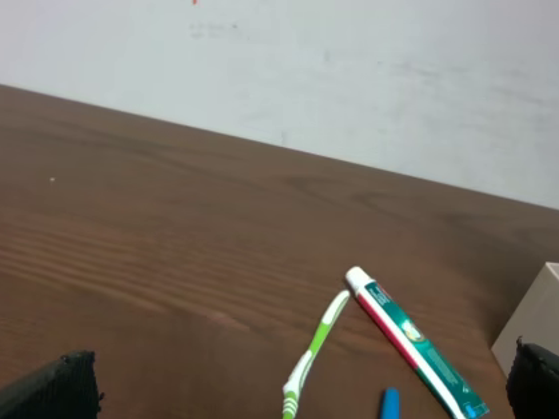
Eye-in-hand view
For 'the gripper does not have the toothpaste tube on its ___ side' to be accurate in the camera view, which word goes in the blank, left or right?
(A) left
(B) right
(A) left
Which direction, left or right, do you sweep the toothpaste tube to get it closer to the gripper, as the camera sees it?
(A) right
(B) left
(B) left
